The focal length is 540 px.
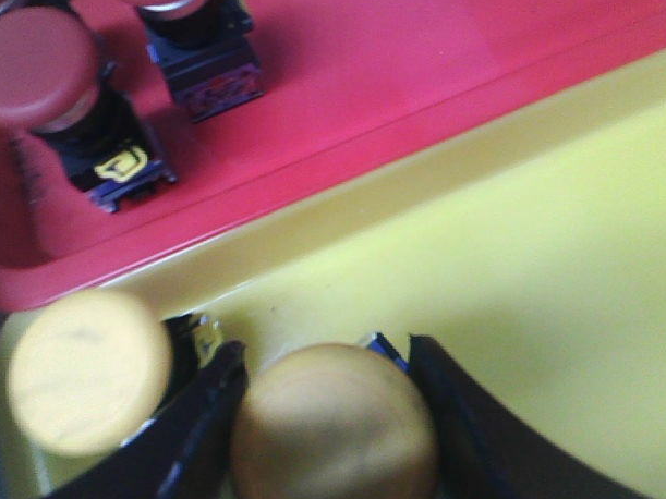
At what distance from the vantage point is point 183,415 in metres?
0.084

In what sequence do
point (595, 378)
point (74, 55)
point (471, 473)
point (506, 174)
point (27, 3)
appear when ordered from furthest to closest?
point (506, 174) → point (595, 378) → point (27, 3) → point (74, 55) → point (471, 473)

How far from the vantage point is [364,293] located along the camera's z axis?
0.209 metres

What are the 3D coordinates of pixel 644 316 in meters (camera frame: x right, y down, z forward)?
(0.116, 0.025, 0.204)

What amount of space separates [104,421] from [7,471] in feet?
0.220

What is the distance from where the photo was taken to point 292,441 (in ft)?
0.291

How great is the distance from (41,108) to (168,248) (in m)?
0.058

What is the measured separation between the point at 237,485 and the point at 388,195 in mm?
132

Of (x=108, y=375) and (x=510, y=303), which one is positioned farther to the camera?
(x=510, y=303)

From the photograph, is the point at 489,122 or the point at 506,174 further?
the point at 506,174

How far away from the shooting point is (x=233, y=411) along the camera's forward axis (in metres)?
0.094

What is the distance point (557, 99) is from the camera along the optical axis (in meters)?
0.198

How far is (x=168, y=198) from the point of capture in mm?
218

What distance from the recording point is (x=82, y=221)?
0.218 meters

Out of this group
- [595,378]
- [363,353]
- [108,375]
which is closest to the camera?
[363,353]

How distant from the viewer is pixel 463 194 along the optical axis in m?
0.218

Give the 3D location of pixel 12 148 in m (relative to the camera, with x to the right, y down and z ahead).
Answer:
(-0.135, -0.043, 0.226)

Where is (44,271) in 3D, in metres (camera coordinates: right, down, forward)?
(-0.098, 0.008, 0.182)

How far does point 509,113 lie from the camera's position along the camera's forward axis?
19.3cm

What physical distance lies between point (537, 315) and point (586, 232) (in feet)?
0.128

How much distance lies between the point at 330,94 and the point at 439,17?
0.062 meters

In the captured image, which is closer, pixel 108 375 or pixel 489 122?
pixel 108 375
